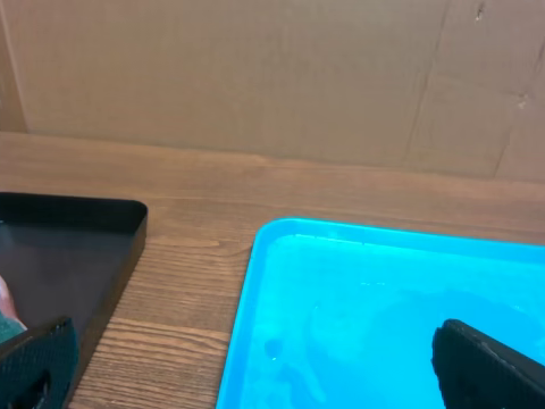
Question: quick q: point (x=198, y=136) under 80cm from the cam?
Answer: Yes.

Question: Who's farther from the camera here, point (x=380, y=375) or point (x=106, y=201)?
Answer: Point (x=106, y=201).

Question: Work out how far point (x=427, y=234) is from the camera's viewpoint.
Answer: 42.3cm.

Question: Point (x=538, y=60) — depth?
Answer: 53.1cm.

Question: Estimate the real-world distance between point (x=426, y=176) and point (x=198, y=136).
Answer: 38.0cm.

Question: Depth reading at point (x=426, y=176)?
Answer: 59.8cm.

Question: So how far away from us is point (x=76, y=109) in this picture?
Answer: 62.4cm.

